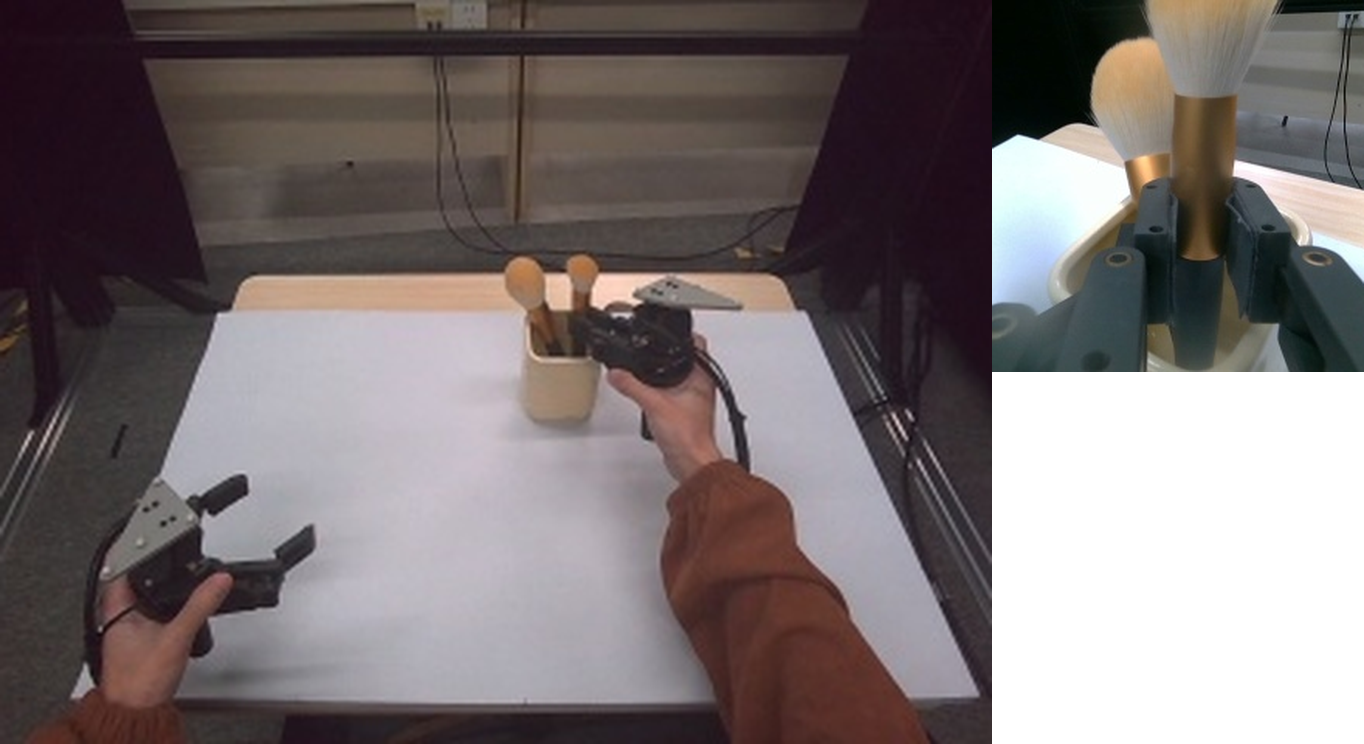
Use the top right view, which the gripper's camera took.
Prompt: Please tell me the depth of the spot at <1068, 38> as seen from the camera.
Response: 124.3cm

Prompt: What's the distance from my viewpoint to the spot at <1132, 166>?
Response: 14.1cm

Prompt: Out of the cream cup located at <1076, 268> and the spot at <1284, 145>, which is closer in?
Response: the cream cup located at <1076, 268>

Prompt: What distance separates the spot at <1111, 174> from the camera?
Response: 38.7cm

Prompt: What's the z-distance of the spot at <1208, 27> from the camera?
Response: 7.6cm

